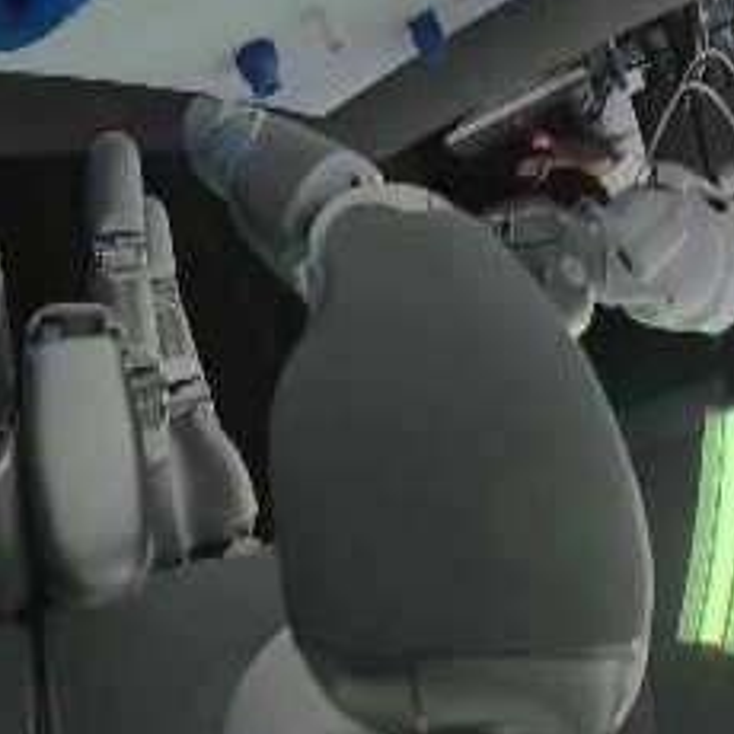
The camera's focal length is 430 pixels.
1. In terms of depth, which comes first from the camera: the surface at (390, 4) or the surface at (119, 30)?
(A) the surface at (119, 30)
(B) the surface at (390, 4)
(A)
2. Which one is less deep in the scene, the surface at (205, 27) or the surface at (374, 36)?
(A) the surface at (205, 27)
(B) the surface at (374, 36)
(A)
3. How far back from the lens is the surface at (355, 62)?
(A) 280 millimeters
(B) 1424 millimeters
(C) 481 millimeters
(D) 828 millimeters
(A)
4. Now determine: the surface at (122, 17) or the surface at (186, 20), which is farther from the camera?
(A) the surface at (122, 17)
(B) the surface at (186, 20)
(B)
